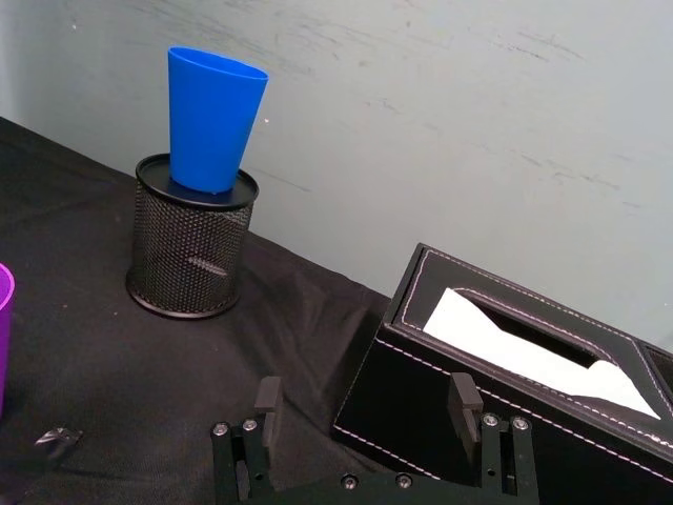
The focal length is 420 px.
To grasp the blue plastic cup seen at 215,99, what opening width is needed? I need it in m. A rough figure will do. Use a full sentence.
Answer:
For the blue plastic cup seen at 215,99, the width is 0.05m.
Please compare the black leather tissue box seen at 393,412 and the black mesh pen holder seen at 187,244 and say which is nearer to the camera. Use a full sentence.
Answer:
The black leather tissue box seen at 393,412 and the black mesh pen holder seen at 187,244 differ in depth, and the closer of them is the black leather tissue box.
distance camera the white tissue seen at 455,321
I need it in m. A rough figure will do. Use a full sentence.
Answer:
From the viewpoint of this photo, the white tissue seen at 455,321 is 0.24m away.
